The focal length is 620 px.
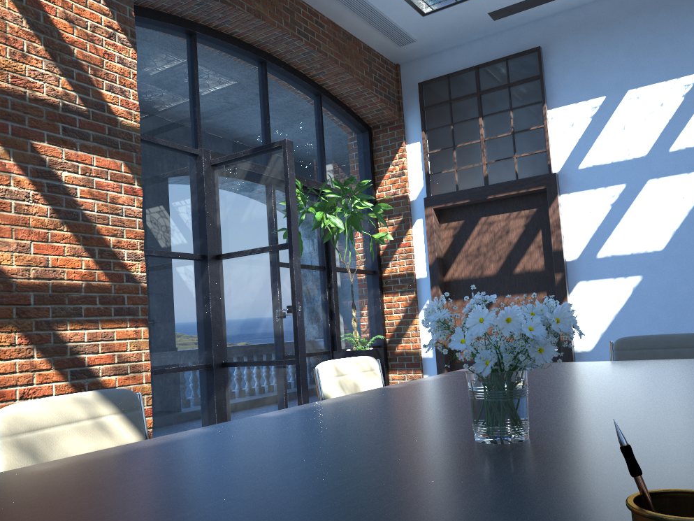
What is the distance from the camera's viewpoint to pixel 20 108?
320cm

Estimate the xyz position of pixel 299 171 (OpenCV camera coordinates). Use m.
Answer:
(-0.46, -0.85, 6.02)

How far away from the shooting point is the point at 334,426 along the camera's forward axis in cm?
155

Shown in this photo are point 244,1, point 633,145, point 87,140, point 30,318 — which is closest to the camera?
point 30,318

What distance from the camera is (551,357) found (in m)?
1.15

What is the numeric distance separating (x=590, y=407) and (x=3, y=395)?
2.65 metres

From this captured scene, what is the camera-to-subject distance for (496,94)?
21.0 ft

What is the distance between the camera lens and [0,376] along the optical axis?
115 inches

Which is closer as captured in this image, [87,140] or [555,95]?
[87,140]

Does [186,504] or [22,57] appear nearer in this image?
[186,504]

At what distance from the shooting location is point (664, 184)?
5.54 m

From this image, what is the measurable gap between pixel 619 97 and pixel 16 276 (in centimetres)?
522

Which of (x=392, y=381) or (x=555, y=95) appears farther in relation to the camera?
(x=392, y=381)

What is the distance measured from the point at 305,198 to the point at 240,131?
0.82m

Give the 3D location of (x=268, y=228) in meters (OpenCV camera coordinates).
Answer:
(-0.58, -0.24, 4.58)

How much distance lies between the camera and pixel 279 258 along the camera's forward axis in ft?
14.8

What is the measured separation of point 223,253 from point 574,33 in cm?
399

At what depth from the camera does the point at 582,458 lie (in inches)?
40.1

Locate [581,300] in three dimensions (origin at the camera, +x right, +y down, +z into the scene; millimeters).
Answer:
(2213, 378, 5850)

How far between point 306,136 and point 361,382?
3751 millimetres

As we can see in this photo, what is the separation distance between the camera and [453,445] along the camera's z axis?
47.4 inches

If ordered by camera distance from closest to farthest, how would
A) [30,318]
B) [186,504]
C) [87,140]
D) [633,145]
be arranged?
[186,504] → [30,318] → [87,140] → [633,145]

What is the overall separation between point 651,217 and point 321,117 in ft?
10.7
